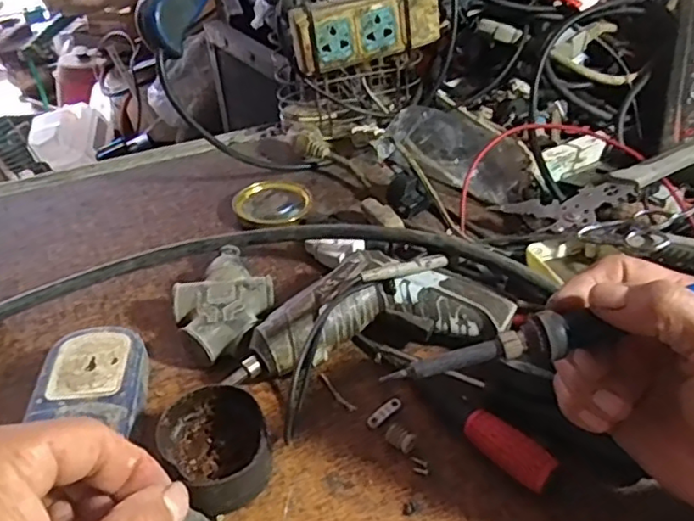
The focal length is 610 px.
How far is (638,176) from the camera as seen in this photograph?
0.468 metres

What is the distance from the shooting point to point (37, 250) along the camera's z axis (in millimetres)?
500

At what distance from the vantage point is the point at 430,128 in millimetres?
571

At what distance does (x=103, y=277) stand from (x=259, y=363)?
0.519 ft

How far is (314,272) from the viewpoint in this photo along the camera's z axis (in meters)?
0.476

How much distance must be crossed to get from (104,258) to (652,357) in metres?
0.401

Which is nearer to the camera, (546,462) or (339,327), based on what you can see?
(546,462)

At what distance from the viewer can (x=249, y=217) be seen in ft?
1.696

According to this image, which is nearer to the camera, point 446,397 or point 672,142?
point 446,397

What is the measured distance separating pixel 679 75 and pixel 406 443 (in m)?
0.408

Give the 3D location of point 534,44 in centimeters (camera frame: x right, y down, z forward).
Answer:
(18.3, -21.0, 59.1)

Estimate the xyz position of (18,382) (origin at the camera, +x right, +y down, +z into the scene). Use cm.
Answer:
(-21.6, 8.0, 40.0)

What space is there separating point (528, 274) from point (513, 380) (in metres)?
0.070

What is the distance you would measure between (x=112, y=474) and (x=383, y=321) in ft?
0.703

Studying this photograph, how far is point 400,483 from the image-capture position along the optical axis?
0.343 meters

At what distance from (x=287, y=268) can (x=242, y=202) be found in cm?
8.6

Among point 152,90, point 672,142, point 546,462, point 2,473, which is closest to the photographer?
point 2,473

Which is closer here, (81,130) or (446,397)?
(446,397)

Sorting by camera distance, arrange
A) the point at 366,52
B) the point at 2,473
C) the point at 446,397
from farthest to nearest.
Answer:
the point at 366,52
the point at 446,397
the point at 2,473

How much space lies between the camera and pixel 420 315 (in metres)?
0.405

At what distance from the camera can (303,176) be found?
0.580 meters

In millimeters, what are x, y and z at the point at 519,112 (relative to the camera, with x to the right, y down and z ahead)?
(159, -137, 561)

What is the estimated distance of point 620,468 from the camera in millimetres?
341
